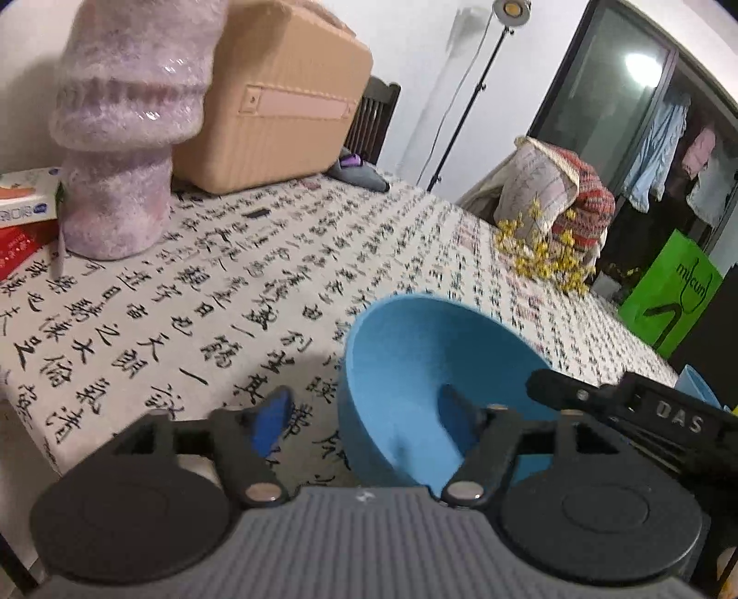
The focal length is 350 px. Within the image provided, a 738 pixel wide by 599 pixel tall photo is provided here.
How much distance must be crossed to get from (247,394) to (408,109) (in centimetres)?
167.2

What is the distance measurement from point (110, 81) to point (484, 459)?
264mm

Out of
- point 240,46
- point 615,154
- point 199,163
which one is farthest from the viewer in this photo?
point 615,154

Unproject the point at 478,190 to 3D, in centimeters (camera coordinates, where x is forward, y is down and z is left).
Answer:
(128.1, -46.8, -44.7)

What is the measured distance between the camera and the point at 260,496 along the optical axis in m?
0.057

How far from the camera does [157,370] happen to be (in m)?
0.181

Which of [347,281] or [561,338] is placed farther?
[561,338]

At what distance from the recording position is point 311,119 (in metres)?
0.420

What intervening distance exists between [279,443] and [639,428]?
18.4cm

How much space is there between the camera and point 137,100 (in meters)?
0.159

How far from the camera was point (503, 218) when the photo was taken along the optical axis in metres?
1.182

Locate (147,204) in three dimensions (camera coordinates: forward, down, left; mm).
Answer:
(232, -84, 178)

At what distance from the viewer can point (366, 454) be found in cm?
10.9

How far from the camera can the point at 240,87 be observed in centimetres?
27.6

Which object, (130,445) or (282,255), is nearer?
(130,445)

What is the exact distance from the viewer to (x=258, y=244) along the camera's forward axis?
0.330m

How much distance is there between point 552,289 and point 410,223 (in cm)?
30.9

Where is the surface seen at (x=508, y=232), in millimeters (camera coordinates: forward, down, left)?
(711, -165, -317)

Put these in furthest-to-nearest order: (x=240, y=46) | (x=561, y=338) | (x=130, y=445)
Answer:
(x=561, y=338) > (x=240, y=46) > (x=130, y=445)

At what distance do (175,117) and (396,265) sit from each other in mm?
288

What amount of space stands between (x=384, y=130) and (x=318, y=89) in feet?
2.788

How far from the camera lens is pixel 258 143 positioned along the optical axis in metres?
0.359

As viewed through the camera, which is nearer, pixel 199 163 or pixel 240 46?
pixel 240 46
